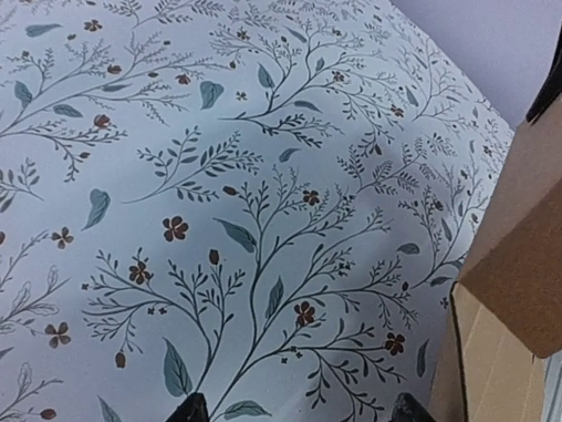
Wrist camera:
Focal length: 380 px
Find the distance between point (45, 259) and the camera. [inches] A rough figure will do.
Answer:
7 inches
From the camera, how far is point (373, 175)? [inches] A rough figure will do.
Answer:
13 inches
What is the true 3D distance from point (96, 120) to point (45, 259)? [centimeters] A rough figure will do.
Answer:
10 centimeters
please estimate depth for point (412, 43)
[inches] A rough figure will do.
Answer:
20 inches
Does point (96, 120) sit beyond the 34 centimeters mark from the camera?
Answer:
no
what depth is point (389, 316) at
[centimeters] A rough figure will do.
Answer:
26 centimeters
